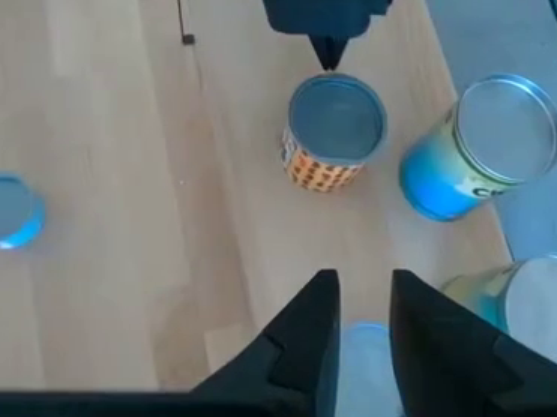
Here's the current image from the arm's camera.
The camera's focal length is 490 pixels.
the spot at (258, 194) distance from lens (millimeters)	348
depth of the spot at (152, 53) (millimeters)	532
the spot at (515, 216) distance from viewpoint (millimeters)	1467
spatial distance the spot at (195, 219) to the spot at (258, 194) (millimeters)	159
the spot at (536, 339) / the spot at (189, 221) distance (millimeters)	335
